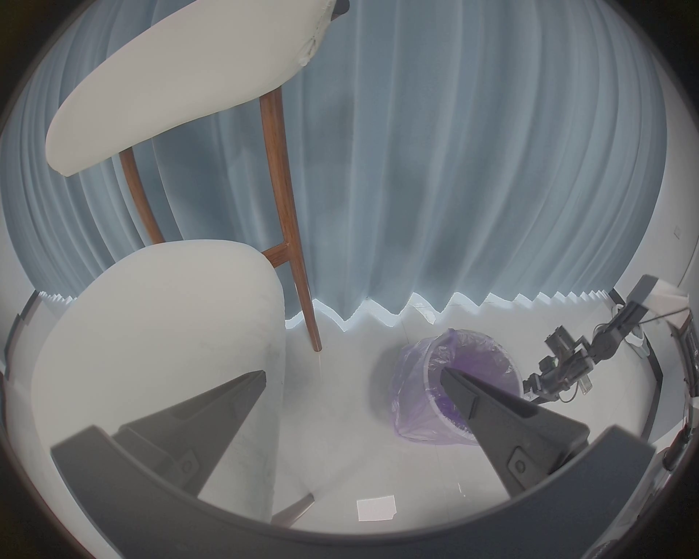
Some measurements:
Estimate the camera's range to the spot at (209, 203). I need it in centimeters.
Its depth is about 38 centimeters.
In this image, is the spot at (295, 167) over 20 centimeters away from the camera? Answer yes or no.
Yes
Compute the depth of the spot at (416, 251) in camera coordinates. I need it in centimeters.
I'd estimate 48 centimeters.
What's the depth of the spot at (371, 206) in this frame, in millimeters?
Depth: 422 millimeters.
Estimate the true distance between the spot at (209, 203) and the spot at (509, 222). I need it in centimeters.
Close to 91 centimeters.
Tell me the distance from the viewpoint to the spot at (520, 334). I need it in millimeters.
Depth: 632 millimeters.
